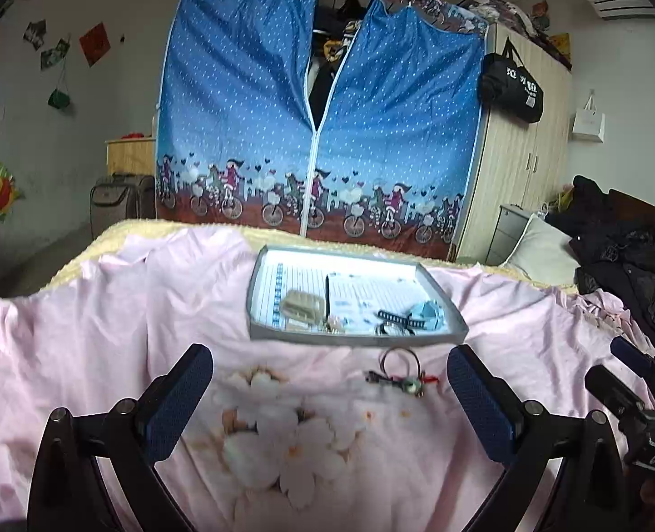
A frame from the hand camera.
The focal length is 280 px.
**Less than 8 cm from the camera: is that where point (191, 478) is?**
No.

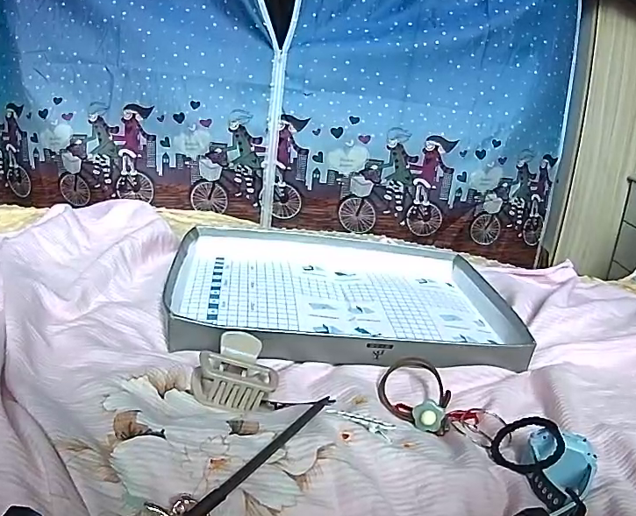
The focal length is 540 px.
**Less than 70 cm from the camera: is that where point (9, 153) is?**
No.

